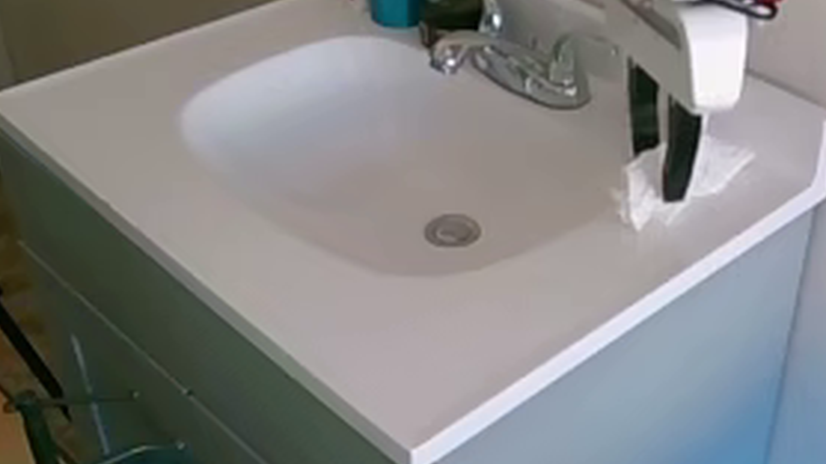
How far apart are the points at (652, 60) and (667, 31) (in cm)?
3.6
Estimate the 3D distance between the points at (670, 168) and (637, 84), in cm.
8.9
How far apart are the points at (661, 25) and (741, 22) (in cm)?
7.9
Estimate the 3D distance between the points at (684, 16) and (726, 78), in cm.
5.4
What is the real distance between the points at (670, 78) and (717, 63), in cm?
5.5
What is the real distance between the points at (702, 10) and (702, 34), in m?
0.02
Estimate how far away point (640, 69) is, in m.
0.94
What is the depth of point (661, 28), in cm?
87.0
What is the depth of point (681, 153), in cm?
90.0
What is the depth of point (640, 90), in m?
0.95
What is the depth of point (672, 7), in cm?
81.4
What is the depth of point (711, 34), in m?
0.81
